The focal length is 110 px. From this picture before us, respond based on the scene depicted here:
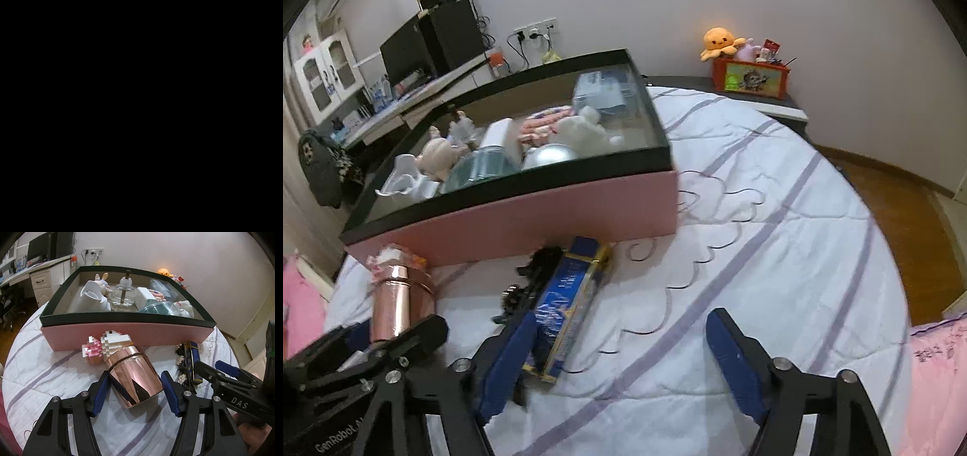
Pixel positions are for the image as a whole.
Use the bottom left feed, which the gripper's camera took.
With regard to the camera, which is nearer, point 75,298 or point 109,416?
point 109,416

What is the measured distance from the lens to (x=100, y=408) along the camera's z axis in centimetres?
7.6

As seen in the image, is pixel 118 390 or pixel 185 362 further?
pixel 185 362

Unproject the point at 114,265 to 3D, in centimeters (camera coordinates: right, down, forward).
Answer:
(-25.0, -96.8, 100.7)

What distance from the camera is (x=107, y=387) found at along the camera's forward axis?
10.1 centimetres

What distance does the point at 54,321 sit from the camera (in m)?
0.09

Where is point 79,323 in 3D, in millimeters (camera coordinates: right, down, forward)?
(-57, -23, 97)

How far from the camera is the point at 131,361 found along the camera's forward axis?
95mm

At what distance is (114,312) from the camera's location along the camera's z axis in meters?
0.10

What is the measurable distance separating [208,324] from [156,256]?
1.27 meters

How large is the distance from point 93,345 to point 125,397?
0.192 feet

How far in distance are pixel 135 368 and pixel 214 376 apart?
0.316 ft

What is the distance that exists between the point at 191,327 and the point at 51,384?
0.21 meters

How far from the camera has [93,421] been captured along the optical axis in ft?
0.27

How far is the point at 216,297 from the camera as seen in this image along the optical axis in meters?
1.24

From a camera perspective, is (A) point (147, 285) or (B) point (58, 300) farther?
(A) point (147, 285)

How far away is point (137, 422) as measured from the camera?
92 millimetres
